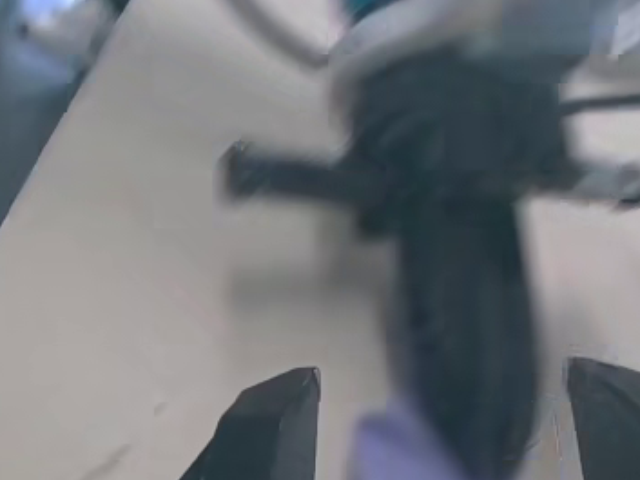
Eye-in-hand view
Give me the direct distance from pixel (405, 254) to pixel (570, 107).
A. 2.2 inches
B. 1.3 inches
A

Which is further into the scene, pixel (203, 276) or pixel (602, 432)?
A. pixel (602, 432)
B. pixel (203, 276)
B

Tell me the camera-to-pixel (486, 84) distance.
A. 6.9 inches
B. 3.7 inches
A

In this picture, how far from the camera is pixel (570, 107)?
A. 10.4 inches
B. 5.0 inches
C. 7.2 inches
C

